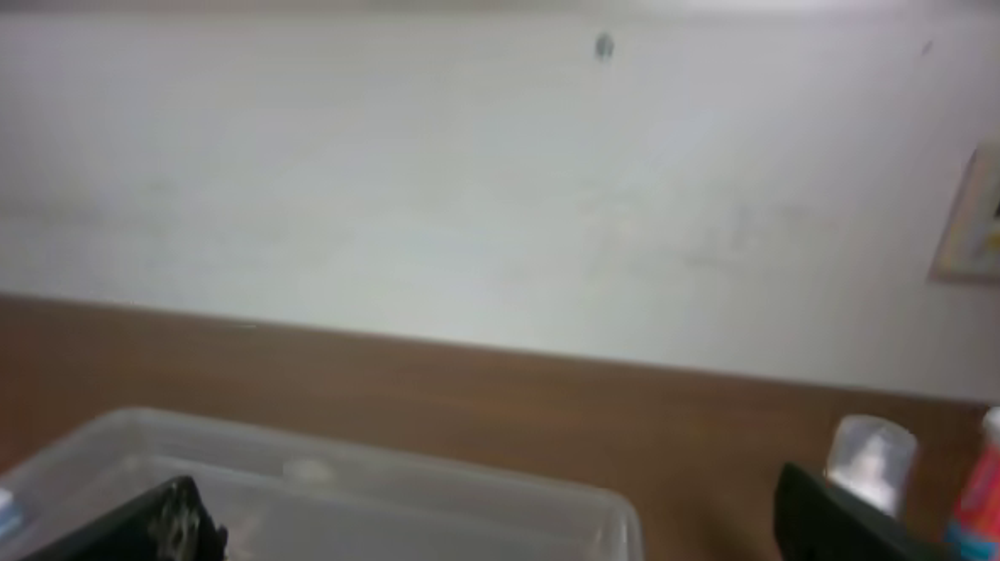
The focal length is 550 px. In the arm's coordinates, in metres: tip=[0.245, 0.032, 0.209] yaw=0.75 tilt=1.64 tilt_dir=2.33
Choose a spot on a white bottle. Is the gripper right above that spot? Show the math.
White bottle: at (861, 466)
Where the gripper would land: below the picture
Offset right in the picture ~ 0.193 m
Offset up in the picture ~ 0.146 m
Picture right, in the arm's axes = (cos(yaw), sin(yaw)) = (cos(0.75), sin(0.75)) = (0.732, 0.682)
Picture up, in the arm's axes = (-sin(yaw), cos(yaw)) = (-0.682, 0.732)
Move = offset right * picture right + offset up * picture up = 0.193 * (0.732, 0.682) + 0.146 * (-0.682, 0.732) = (0.042, 0.238) m
Target = tip + move = (0.245, 0.032) + (0.042, 0.238) = (0.287, 0.270) m
Distance to move = sqrt(0.042**2 + 0.238**2) = 0.242 m
Lined up (within 0.02 m)? 0.242 >= 0.02, so no
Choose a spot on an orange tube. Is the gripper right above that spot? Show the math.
Orange tube: at (980, 499)
Where the gripper would land: below the picture
Offset right in the picture ~ 0.282 m
Offset up in the picture ~ 0.168 m
Picture right, in the arm's axes = (cos(yaw), sin(yaw)) = (cos(0.75), sin(0.75)) = (0.732, 0.682)
Picture up, in the arm's axes = (-sin(yaw), cos(yaw)) = (-0.682, 0.732)
Move = offset right * picture right + offset up * picture up = 0.282 * (0.732, 0.682) + 0.168 * (-0.682, 0.732) = (0.092, 0.315) m
Target = tip + move = (0.245, 0.032) + (0.092, 0.315) = (0.337, 0.347) m
Distance to move = sqrt(0.092**2 + 0.315**2) = 0.328 m
Lined up (within 0.02 m)? 0.328 >= 0.02, so no
